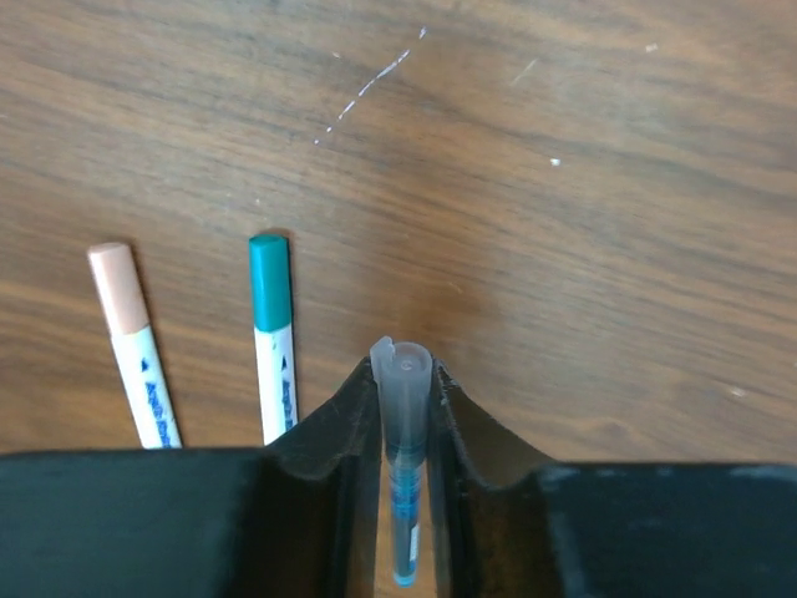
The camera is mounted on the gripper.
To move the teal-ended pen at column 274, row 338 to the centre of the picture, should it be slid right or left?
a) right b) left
a
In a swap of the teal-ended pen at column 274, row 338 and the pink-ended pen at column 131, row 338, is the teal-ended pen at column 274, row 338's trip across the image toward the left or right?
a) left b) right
a
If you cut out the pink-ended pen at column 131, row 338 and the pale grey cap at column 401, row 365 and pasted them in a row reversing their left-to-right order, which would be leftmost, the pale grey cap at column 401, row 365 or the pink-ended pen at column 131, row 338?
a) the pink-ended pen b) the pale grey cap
b
